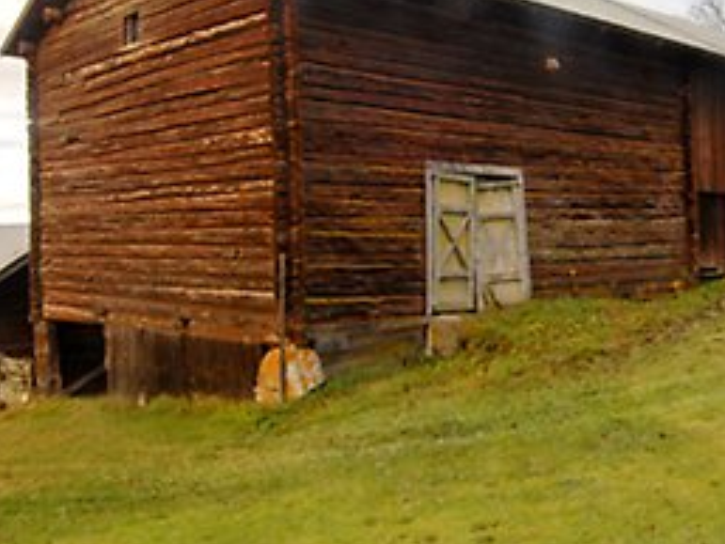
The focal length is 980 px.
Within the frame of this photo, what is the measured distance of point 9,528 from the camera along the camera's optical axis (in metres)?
9.46

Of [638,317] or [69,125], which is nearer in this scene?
[638,317]

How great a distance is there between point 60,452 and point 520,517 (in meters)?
8.41

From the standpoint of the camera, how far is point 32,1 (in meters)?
19.1

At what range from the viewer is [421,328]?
1544 cm

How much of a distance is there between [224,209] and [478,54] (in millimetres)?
4937

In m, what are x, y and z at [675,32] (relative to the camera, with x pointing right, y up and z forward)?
(7.46, 5.71, 22.73)

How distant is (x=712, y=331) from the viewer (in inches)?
562

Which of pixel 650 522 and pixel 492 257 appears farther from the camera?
pixel 492 257

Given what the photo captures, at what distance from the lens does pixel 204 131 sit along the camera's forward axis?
15632mm

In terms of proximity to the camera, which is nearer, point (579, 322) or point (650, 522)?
point (650, 522)

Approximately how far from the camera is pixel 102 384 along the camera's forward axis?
67.4 feet

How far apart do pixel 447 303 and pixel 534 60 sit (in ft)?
15.4

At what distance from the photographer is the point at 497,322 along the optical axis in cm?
1528

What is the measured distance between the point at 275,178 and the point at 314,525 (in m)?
6.90

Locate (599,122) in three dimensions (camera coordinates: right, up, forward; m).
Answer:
(4.48, 2.82, 18.16)

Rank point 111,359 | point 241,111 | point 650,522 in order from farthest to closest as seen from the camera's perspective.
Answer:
point 111,359 → point 241,111 → point 650,522

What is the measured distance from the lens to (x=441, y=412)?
464 inches

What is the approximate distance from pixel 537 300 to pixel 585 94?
412cm

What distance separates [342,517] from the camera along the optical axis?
323 inches

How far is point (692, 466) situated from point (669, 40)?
12313mm

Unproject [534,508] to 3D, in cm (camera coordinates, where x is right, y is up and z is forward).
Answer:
(136, -186, 769)

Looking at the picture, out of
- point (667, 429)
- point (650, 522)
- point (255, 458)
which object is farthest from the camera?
point (255, 458)
